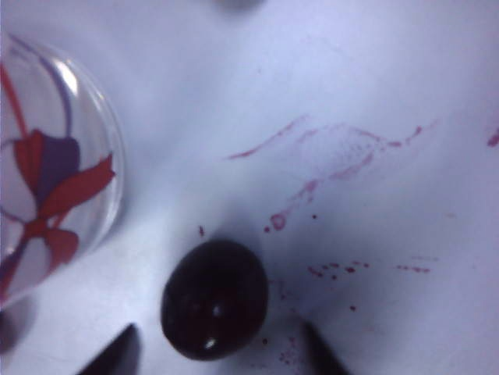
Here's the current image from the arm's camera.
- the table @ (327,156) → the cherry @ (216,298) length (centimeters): 4.7
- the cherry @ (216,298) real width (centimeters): 2.7
